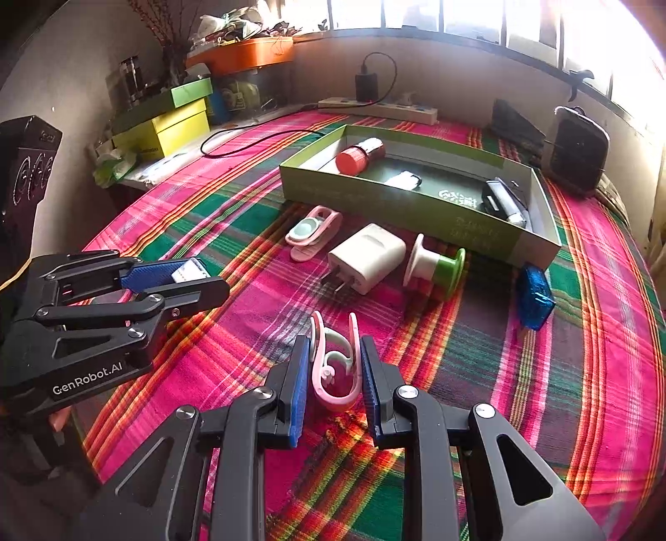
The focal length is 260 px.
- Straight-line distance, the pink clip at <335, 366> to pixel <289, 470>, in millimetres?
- 56 millimetres
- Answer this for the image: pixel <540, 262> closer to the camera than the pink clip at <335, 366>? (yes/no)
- no
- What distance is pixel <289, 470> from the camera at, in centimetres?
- 9 centimetres
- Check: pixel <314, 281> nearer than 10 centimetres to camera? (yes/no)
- no
